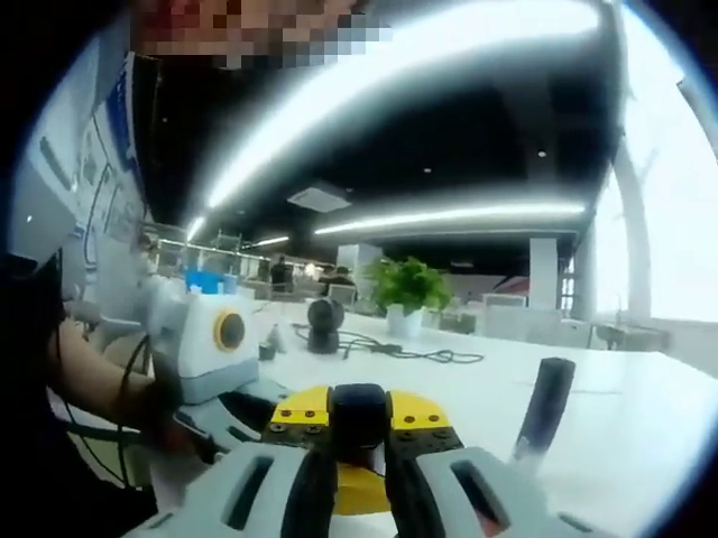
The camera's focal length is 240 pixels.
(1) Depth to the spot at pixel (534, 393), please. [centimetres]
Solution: Depth: 15.3 cm.
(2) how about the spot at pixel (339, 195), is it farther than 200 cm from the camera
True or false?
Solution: true
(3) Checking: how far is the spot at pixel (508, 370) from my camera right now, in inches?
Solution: Depth: 19.3 in.
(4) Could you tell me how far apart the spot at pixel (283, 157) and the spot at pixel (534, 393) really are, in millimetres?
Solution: It's about 3403 mm.
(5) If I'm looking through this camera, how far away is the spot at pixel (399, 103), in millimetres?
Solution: 1800 mm.
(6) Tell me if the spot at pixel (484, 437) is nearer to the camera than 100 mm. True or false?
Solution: false
